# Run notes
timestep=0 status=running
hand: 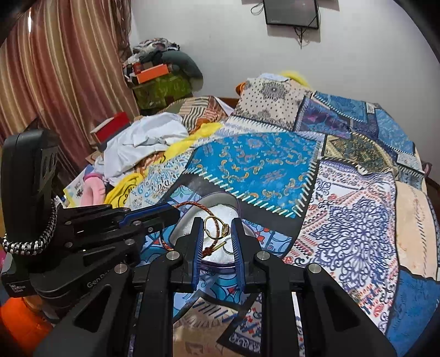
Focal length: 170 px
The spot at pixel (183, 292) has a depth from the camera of 6.7 cm.
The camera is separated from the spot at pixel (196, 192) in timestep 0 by 26.5 cm.
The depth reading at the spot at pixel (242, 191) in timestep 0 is 26.6 cm.
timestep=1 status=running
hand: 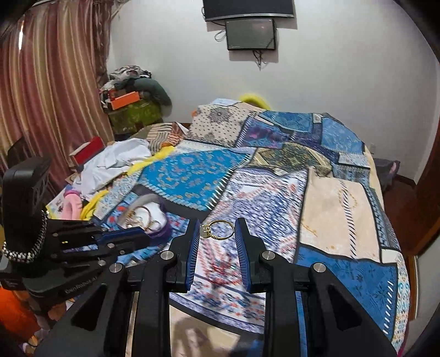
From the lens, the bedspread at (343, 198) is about 27.3 cm away.
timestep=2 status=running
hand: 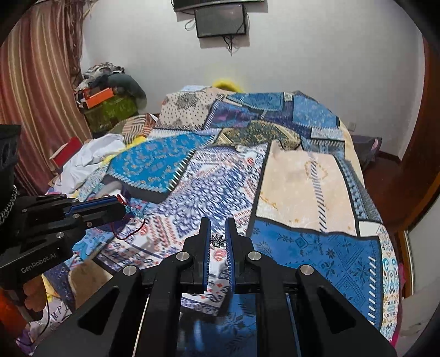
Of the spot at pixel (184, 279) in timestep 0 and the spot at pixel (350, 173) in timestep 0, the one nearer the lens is the spot at pixel (184, 279) in timestep 0.
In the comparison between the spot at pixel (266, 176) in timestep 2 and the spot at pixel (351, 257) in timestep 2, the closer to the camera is the spot at pixel (351, 257) in timestep 2.
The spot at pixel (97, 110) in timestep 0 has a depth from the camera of 129.0 cm.
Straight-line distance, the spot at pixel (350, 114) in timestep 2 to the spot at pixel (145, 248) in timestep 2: 176.4 cm.
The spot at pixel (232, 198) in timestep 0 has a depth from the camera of 21.7 cm.
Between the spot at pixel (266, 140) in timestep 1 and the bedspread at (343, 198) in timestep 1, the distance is 42.6 cm.
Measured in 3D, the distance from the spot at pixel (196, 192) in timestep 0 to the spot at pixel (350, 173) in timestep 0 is 27.1 cm.
